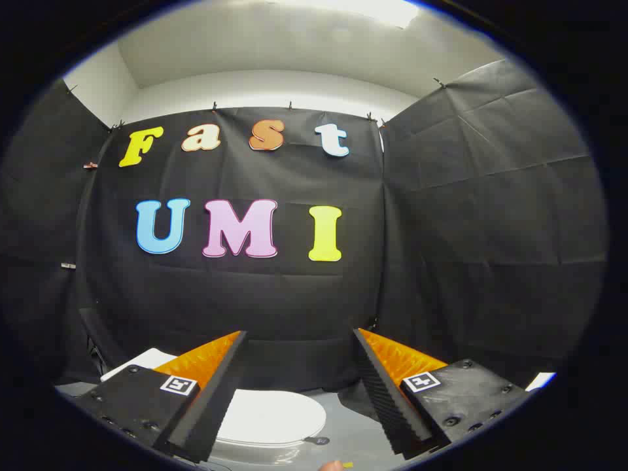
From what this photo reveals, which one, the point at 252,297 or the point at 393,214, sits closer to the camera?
the point at 252,297

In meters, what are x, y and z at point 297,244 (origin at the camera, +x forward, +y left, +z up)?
(1.019, 0.077, -0.049)

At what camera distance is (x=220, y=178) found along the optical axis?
38.48 inches

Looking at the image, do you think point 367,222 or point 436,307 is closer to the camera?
point 436,307

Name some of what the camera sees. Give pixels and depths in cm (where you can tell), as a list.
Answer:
- floor [348,435]
- ceiling [283,52]
- booth wall [244,295]: 93.6 cm
- toilet lid [269,415]

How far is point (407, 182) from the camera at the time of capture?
102.1 cm

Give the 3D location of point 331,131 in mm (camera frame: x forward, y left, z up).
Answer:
(1159, -117, 744)

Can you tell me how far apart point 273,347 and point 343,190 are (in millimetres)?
1037

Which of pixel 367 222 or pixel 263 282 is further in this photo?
pixel 367 222

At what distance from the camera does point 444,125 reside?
0.744m

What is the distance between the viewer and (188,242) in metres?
0.898

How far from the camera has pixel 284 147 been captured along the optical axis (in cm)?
108.2

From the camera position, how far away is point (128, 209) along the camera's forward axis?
2.677ft

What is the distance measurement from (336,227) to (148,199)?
3.424ft

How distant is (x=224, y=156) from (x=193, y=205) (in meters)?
0.344

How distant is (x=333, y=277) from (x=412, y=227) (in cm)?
48.8

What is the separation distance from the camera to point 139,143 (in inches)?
33.53

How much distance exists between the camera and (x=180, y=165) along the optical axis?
3.043ft
